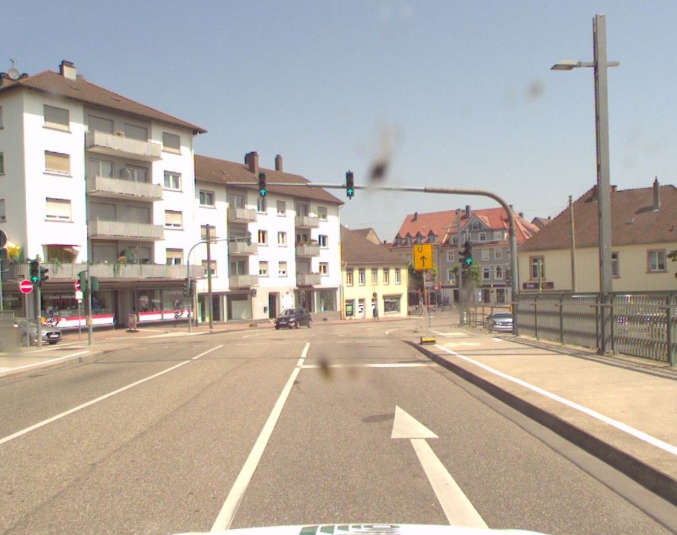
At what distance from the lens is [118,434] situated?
7007 mm

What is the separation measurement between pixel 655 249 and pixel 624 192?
831 centimetres

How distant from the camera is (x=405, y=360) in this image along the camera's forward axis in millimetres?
14798

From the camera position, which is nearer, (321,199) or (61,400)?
(61,400)

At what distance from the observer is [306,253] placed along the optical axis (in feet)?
197

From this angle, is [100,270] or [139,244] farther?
[139,244]

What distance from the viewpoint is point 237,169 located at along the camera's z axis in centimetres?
5961

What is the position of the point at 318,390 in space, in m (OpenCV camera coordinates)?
(-0.33, 2.00, 10.08)

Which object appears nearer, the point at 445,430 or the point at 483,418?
the point at 445,430

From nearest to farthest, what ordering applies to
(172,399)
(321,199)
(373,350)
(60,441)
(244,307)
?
(60,441) → (172,399) → (373,350) → (244,307) → (321,199)

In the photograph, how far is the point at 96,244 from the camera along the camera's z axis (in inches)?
1604

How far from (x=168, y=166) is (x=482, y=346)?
35370mm

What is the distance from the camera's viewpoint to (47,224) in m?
38.1

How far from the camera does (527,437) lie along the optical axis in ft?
21.2

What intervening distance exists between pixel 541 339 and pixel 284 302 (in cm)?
4272

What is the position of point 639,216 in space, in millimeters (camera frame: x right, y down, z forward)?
(25799, -4307, 53016)

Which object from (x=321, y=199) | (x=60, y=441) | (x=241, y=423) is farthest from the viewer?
(x=321, y=199)

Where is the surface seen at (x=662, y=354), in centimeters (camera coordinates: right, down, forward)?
(568, 151, 1076)

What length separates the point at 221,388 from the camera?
1059 cm

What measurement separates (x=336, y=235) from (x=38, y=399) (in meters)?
56.5

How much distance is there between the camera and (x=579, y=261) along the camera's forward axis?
53290 millimetres

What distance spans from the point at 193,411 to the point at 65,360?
978 centimetres

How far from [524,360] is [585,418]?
601 cm
